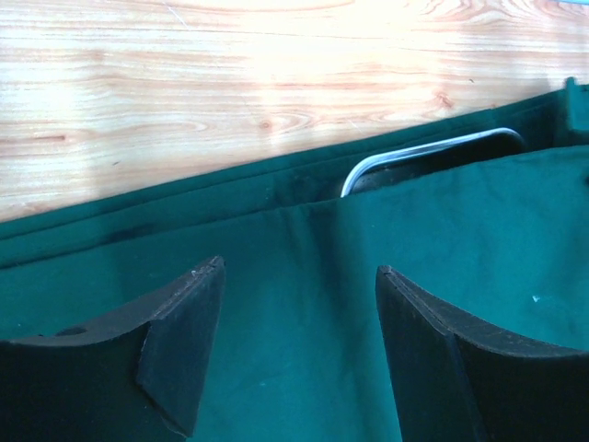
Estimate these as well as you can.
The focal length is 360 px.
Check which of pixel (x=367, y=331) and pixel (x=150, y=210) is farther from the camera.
Pixel (x=367, y=331), I'd say.

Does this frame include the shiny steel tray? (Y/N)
Y

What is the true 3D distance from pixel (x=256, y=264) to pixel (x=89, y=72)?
About 12.7 centimetres.

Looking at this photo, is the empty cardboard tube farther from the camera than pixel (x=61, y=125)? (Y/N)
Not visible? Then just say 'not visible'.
not visible

